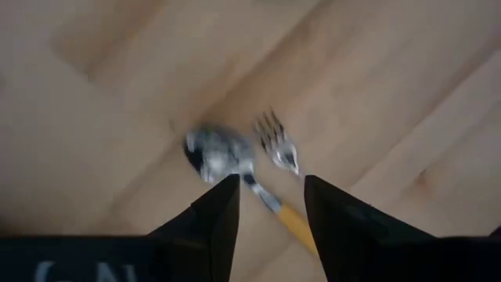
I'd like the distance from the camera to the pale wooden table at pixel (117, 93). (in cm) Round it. 16 centimetres from the camera.
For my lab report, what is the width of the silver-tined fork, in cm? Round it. 2 centimetres
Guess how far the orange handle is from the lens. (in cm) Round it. About 22 centimetres.
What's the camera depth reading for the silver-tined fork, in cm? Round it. The silver-tined fork sits about 20 centimetres away.
